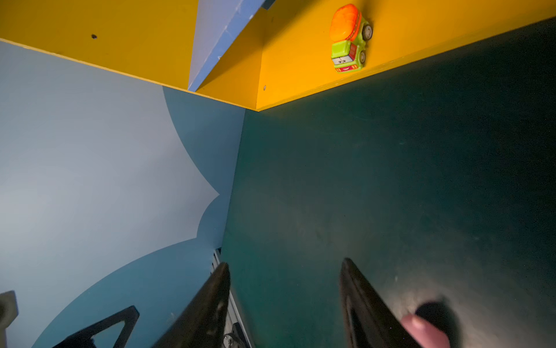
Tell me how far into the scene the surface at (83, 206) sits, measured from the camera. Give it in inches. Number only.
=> 16.4
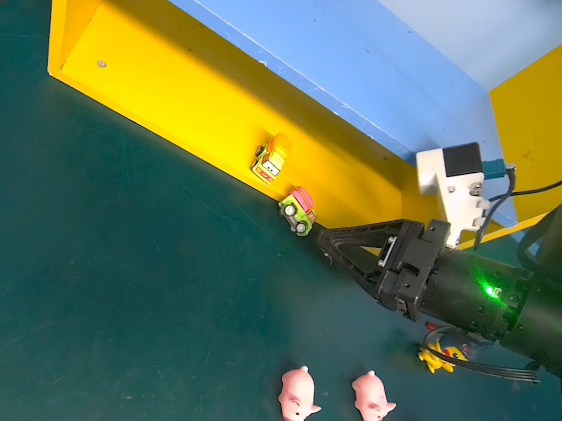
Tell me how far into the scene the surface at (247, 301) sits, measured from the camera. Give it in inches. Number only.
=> 14.1
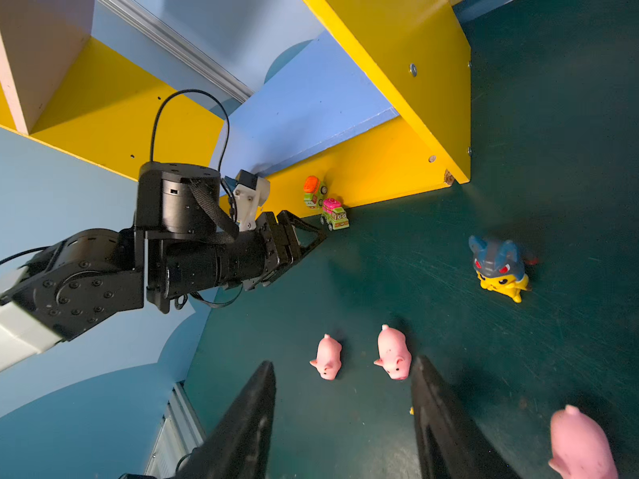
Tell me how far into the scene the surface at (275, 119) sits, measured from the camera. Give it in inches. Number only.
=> 16.0
